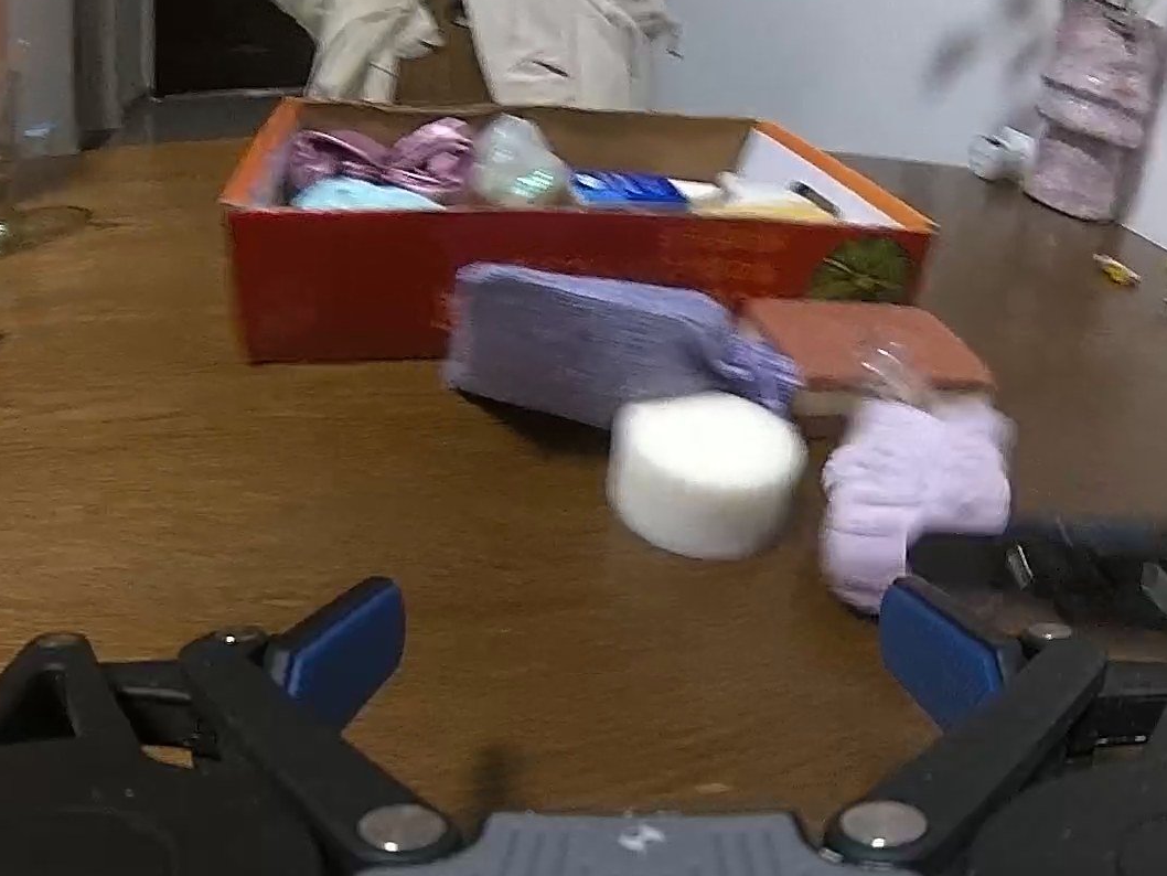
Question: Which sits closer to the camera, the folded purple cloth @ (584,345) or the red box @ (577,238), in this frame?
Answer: The folded purple cloth.

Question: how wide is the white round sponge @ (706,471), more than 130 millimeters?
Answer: No.

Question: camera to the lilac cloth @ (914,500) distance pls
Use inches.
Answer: 8.9 inches.

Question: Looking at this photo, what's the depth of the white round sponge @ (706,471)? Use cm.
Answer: 25.3 centimeters.

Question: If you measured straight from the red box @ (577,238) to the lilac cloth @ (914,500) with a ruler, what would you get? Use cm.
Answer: 17.7 centimeters.

